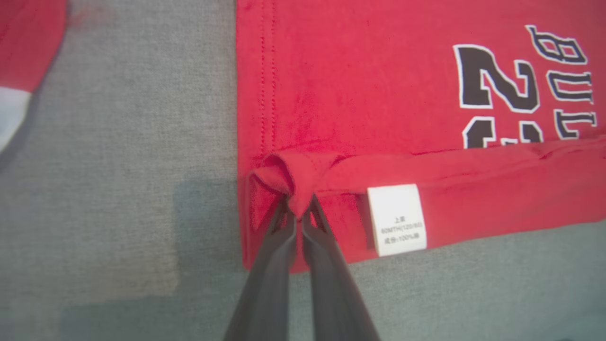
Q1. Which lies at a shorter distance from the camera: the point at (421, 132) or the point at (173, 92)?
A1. The point at (173, 92).

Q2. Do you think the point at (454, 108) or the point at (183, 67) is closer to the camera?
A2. The point at (183, 67).

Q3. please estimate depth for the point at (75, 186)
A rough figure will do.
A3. 104mm.

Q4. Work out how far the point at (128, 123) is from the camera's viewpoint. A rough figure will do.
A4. 110mm.

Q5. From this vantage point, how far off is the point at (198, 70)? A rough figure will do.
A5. 120mm.

